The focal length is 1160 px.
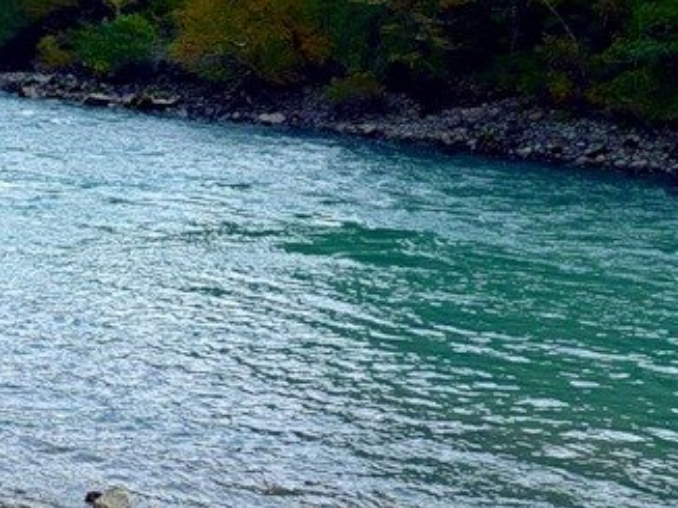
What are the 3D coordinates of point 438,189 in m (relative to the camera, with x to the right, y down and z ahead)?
(2.17, -1.39, 25.71)

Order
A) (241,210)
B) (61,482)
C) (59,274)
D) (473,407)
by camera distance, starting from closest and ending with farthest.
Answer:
1. (61,482)
2. (473,407)
3. (59,274)
4. (241,210)

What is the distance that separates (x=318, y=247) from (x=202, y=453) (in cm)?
930

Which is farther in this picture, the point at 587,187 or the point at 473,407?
the point at 587,187

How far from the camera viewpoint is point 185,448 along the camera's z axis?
894 centimetres

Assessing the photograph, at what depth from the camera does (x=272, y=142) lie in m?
34.9

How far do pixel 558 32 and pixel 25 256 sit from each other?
26.6 metres

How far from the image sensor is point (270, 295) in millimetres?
14468

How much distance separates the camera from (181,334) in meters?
12.3

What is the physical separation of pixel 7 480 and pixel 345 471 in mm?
2471

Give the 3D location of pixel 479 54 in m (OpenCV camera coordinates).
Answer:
(4.80, -6.79, 40.47)

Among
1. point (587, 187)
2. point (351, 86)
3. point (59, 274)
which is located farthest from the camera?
point (351, 86)

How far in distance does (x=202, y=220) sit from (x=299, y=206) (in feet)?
9.42

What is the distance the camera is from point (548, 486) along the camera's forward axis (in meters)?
8.52

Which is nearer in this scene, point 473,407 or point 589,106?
point 473,407

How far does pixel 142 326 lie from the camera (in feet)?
41.2

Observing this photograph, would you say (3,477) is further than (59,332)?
No

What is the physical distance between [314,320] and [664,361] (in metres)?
3.84

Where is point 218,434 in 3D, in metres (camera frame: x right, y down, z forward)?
(-0.97, 1.45, 9.30)

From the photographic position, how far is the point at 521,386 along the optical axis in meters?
11.0

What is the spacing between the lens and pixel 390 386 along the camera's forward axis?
428 inches

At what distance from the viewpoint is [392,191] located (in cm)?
2499

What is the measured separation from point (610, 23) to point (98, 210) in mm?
22376
